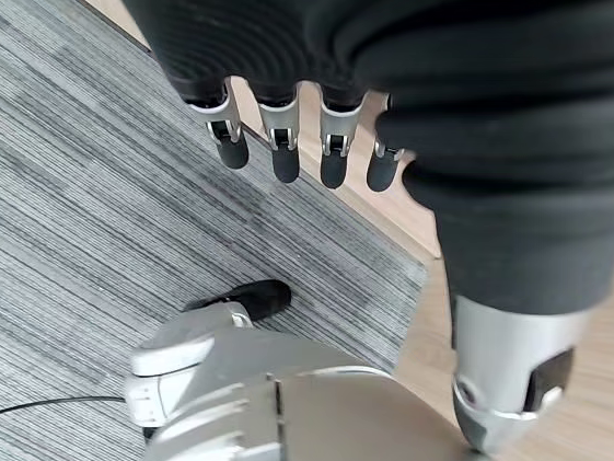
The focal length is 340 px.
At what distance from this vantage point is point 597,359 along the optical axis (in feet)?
1.081

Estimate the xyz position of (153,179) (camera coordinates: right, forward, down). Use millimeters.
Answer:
(-259, 584, -85)

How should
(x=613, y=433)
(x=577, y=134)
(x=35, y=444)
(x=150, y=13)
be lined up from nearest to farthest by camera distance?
1. (x=577, y=134)
2. (x=150, y=13)
3. (x=613, y=433)
4. (x=35, y=444)

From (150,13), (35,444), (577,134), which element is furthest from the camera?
(35,444)

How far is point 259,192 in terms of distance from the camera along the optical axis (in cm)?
62.5

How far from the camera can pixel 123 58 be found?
595 mm

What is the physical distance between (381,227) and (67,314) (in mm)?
558

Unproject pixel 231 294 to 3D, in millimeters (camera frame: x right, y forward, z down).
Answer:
(-129, 569, 108)

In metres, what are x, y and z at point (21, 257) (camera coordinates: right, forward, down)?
(-0.441, 0.524, 0.043)

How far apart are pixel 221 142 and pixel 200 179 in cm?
45.5

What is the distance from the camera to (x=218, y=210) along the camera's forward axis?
1.978 ft

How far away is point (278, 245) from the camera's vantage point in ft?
2.040

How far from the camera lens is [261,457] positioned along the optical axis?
0.273 feet

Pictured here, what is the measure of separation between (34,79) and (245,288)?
0.468m

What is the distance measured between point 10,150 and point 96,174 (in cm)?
12.5

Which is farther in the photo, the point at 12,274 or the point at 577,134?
the point at 12,274

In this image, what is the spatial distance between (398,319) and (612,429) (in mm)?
393

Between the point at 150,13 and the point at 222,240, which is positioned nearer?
the point at 150,13

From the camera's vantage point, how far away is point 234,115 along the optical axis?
0.157m

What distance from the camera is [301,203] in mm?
642

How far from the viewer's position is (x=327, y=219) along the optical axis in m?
0.653

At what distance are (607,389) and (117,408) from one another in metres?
0.647

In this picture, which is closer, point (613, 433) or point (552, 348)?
point (552, 348)
